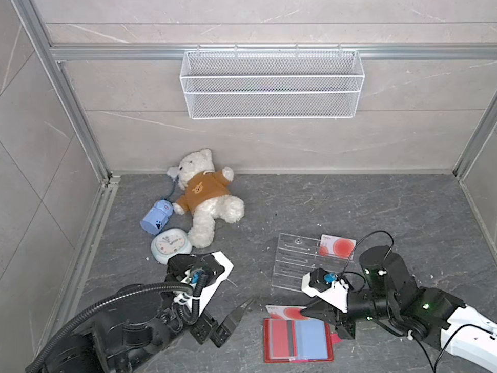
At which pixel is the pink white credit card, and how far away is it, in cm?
(329, 245), 93.7 cm
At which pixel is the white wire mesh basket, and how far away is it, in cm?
(240, 88), 90.2 cm
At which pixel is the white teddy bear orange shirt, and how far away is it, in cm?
(204, 192), 107.2 cm
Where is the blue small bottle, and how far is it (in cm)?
(154, 221), 104.6 cm
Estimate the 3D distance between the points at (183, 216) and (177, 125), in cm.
27.7
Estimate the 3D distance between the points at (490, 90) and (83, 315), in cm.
113.4
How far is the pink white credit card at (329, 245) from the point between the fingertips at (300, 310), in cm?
24.2
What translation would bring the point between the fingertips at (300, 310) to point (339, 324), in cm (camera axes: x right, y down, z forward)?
5.8, -0.3, -9.6
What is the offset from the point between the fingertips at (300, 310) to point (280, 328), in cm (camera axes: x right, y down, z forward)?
-3.4, 8.6, 15.8
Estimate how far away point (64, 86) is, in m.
0.987
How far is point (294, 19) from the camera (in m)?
0.879
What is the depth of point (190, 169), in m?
1.106
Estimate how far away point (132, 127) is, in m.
1.124
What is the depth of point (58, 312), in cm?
98.3
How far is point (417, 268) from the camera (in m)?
1.010
